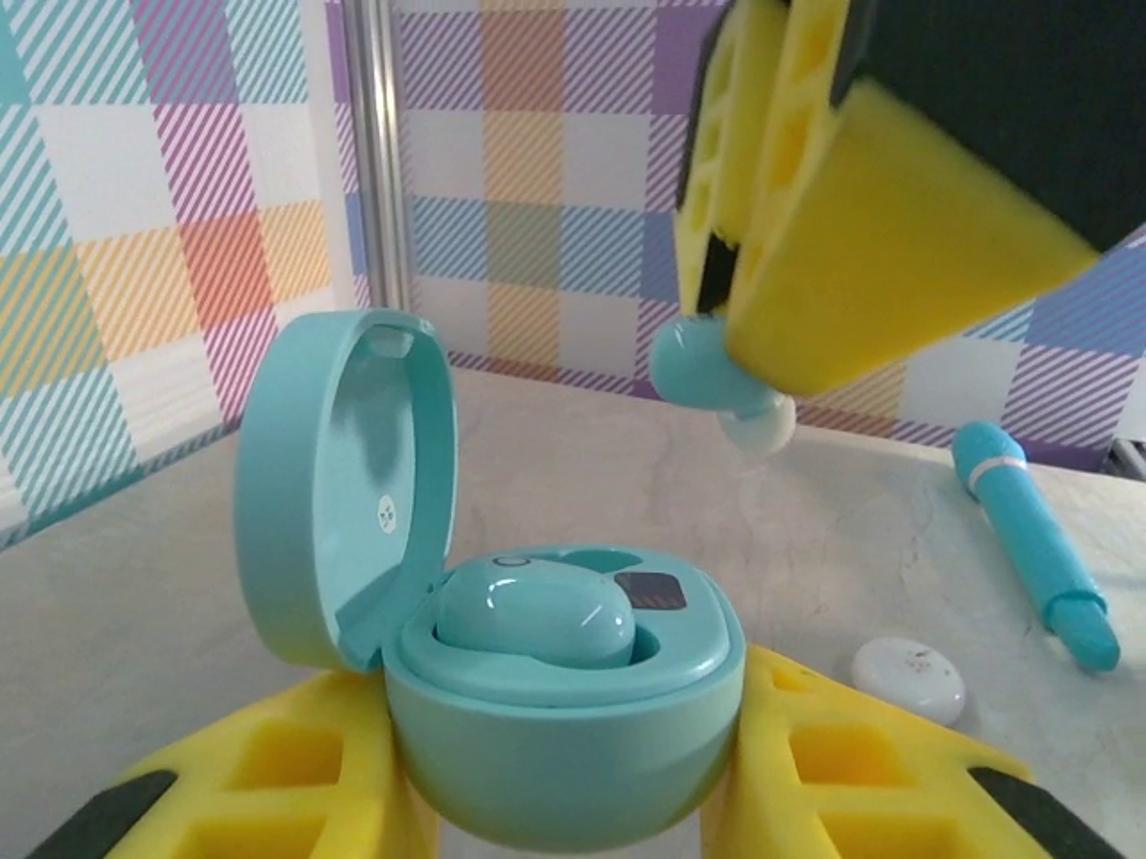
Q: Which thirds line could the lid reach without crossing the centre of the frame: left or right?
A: left
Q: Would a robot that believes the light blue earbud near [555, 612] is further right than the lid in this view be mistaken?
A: no
